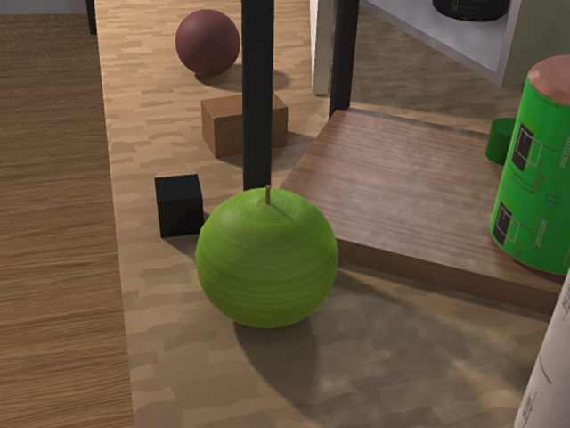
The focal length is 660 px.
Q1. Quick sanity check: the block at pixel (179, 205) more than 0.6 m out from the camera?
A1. No.

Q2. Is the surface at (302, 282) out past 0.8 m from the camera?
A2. No.

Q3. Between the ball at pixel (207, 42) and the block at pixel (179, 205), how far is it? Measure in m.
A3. 0.239

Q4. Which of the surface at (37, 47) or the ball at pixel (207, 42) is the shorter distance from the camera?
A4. ball at pixel (207, 42)

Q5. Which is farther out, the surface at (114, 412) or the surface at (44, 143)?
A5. surface at (44, 143)

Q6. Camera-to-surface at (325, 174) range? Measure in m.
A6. 0.472

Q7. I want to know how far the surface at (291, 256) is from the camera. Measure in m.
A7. 0.327

